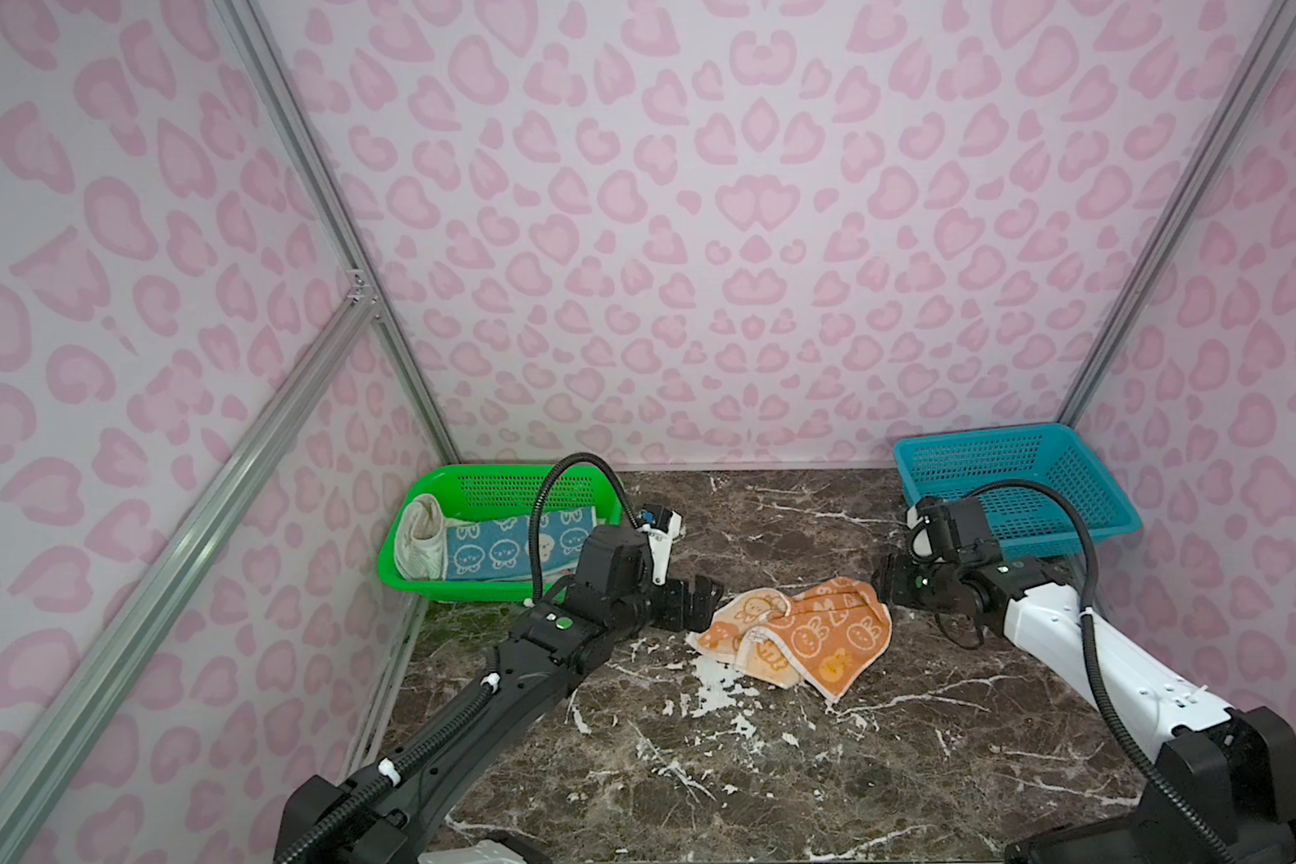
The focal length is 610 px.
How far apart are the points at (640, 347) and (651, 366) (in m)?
0.04
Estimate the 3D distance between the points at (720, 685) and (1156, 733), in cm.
59.1
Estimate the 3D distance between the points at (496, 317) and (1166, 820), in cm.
105.2
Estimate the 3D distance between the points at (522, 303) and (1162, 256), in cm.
97.9
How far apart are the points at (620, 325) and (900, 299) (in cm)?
46.3
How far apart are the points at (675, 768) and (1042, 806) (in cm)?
49.7
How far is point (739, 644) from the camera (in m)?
0.96
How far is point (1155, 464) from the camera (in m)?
0.97
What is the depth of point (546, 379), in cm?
111.2
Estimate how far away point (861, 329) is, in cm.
103.7
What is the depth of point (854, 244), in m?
0.94
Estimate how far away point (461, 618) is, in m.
1.02
